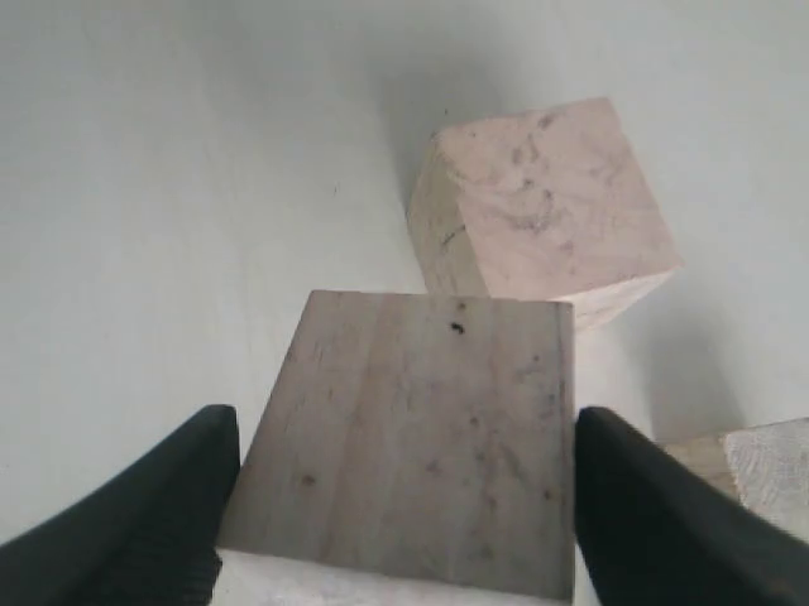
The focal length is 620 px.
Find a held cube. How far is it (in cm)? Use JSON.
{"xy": [417, 442], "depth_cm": 11.9}
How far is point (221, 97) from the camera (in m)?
0.336
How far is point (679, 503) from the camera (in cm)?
8.3
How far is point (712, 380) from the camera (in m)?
0.312
